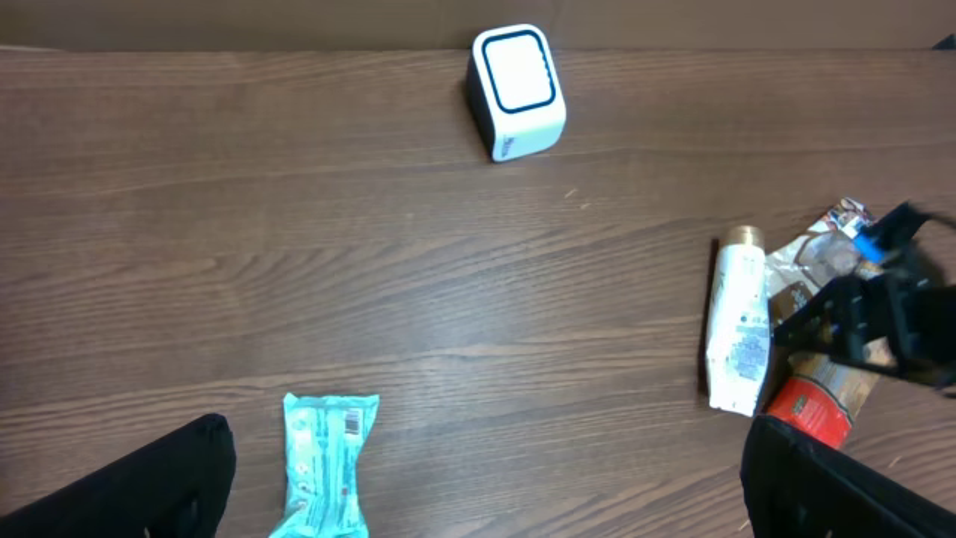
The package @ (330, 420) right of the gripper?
No.
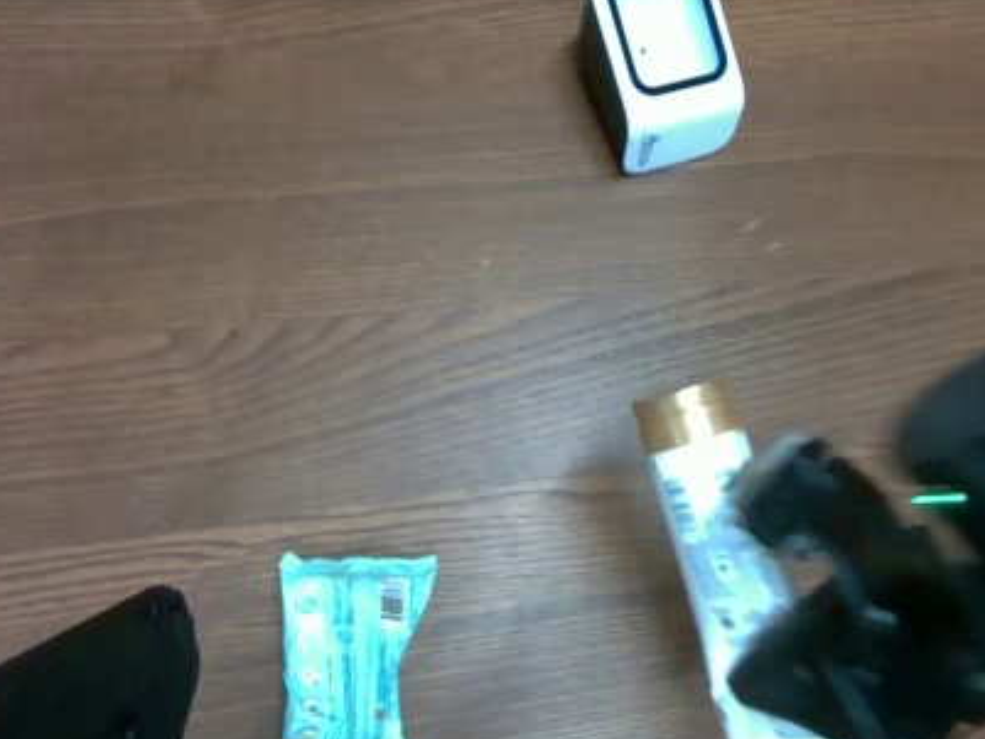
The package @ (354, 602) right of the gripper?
No.
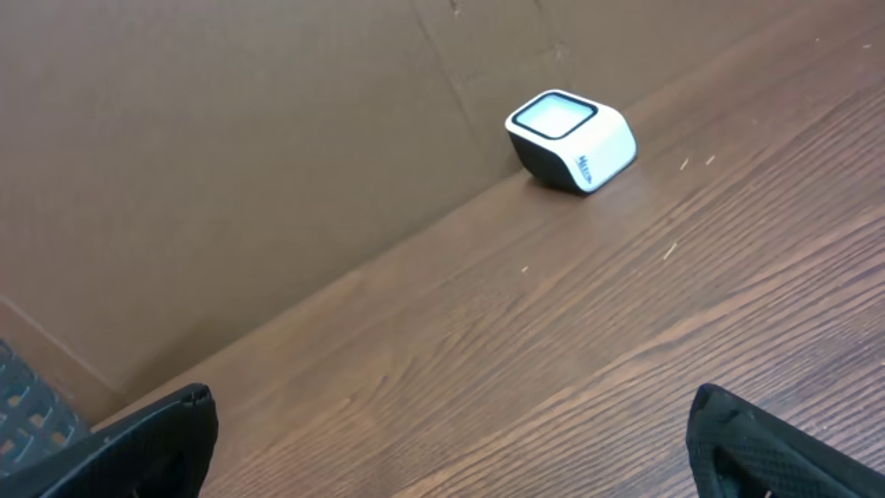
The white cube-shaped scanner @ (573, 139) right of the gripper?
Yes.
